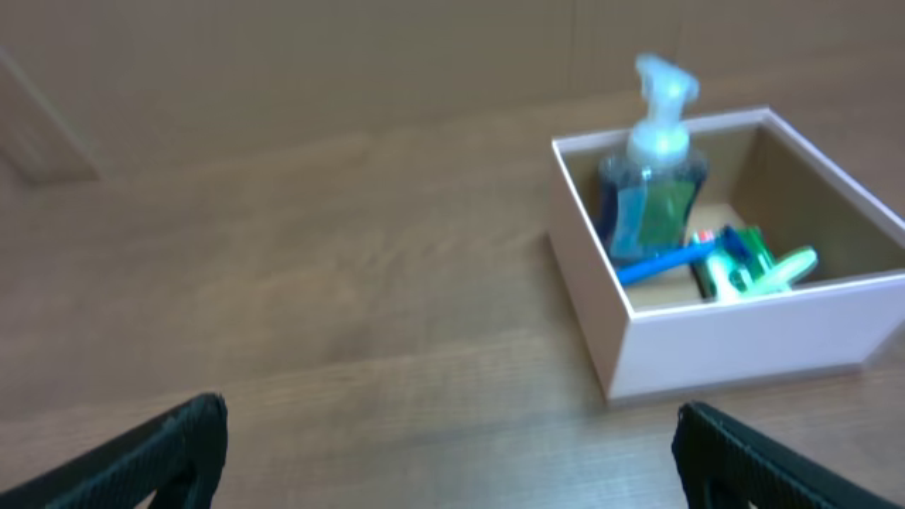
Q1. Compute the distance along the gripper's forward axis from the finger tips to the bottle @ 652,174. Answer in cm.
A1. Something like 26.1 centimetres.

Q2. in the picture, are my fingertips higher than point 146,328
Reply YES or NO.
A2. NO.

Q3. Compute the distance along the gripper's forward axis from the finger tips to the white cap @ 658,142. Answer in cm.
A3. Something like 26.0 centimetres.

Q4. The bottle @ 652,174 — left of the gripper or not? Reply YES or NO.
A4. NO

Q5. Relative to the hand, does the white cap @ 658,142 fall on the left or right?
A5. The white cap @ 658,142? right.

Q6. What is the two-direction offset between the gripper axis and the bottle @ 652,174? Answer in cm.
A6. Move the gripper 14.7 centimetres to the right and 2.3 centimetres down.

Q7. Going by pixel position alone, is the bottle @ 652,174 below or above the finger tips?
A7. The bottle @ 652,174 appears above the finger tips in the picture.

